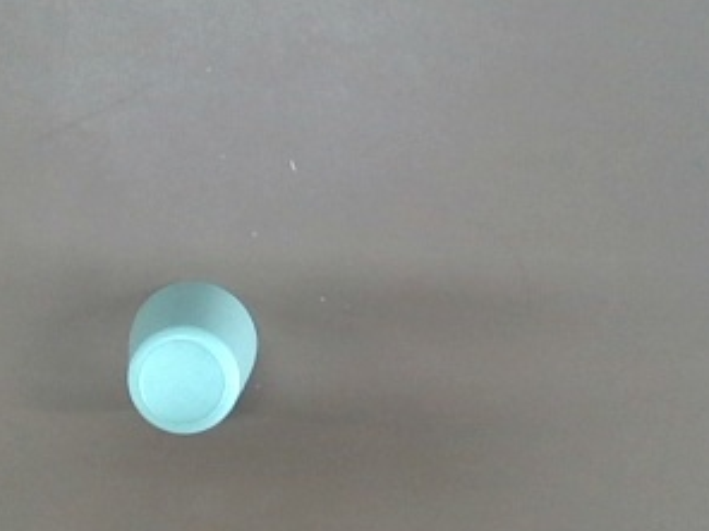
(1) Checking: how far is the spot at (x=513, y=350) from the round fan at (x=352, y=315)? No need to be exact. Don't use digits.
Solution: No round fan in view.
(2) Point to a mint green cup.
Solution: (x=192, y=357)
